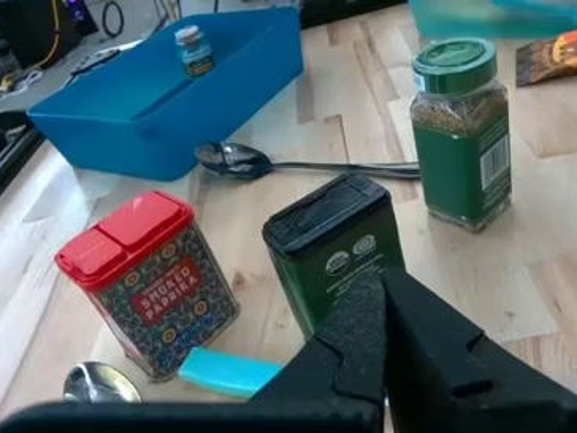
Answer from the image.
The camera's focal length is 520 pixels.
sensor-to-spot at pixel (374, 187) distance: 24 centimetres
3D distance between the spot at pixel (271, 249) and the spot at pixel (538, 146): 24 centimetres
the spot at pixel (549, 233)–the spot at pixel (542, 306) distance: 6 centimetres
nearer of the spot at pixel (409, 257) and the spot at pixel (390, 45): The spot at pixel (409, 257)
more remote of the spot at pixel (542, 306) and the spot at pixel (538, 146): The spot at pixel (538, 146)
